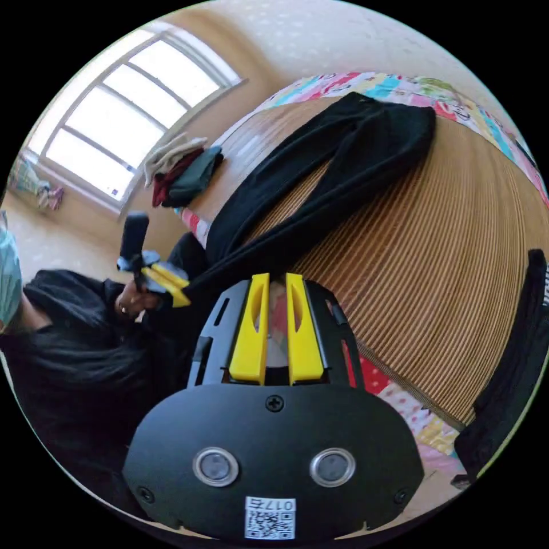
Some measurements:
estimated depth of pixel [203, 159]:
54 cm
estimated depth of pixel [278, 399]:
5 cm
estimated depth of pixel [229, 394]:
5 cm
